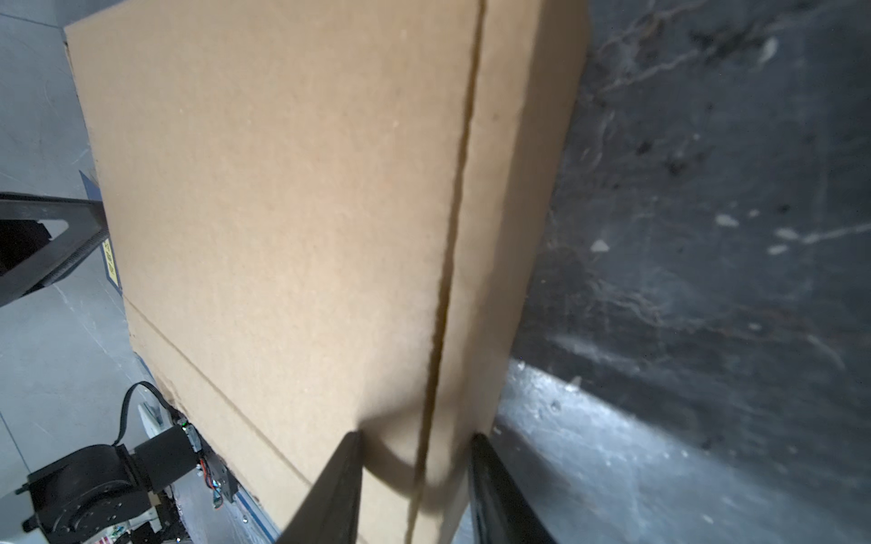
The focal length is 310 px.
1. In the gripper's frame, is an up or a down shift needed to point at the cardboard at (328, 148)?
Up
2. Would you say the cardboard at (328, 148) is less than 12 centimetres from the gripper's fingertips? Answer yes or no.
Yes
